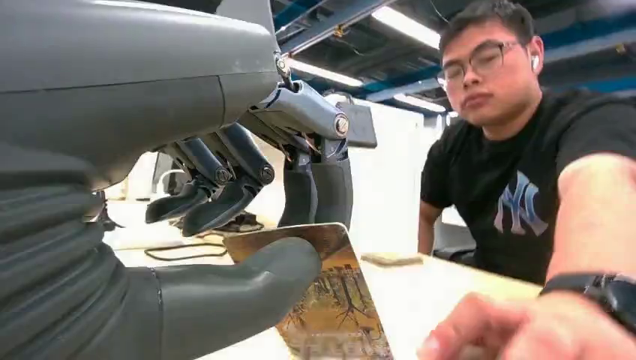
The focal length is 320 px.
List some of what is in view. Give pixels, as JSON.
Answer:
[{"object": "card", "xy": [331, 304]}]

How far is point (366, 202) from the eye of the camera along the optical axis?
0.52 meters

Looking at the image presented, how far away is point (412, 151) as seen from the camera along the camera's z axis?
1.862 feet
